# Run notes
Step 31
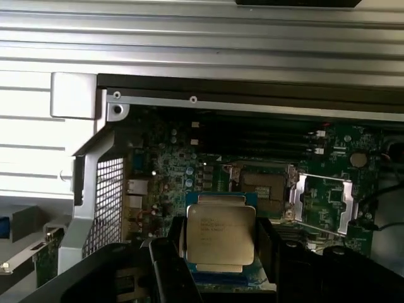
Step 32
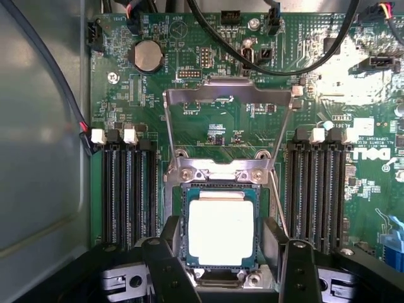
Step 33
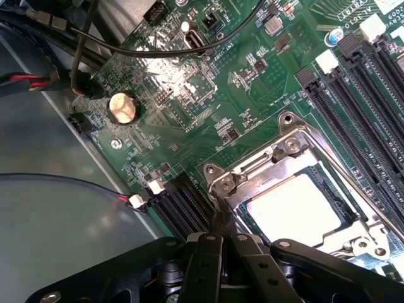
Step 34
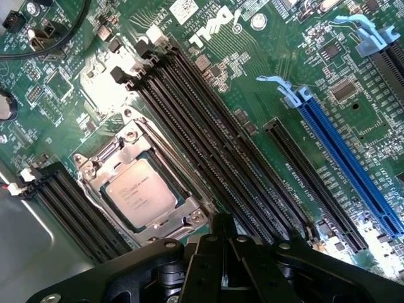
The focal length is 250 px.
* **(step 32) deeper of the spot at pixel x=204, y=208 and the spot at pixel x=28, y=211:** The spot at pixel x=204, y=208.
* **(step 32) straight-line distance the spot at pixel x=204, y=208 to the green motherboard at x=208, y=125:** 0.056 m.
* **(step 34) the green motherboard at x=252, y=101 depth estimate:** 0.142 m.
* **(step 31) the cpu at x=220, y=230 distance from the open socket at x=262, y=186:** 0.181 m.
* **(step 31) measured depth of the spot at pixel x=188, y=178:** 0.319 m.
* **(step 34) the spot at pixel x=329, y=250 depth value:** 0.156 m.
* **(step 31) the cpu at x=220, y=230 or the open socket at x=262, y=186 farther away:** The open socket.
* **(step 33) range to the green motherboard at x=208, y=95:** 0.149 m.
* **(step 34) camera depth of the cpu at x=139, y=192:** 0.168 m.
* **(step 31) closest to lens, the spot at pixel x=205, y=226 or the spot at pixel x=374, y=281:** The spot at pixel x=374, y=281.
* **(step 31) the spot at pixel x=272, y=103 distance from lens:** 0.159 m.
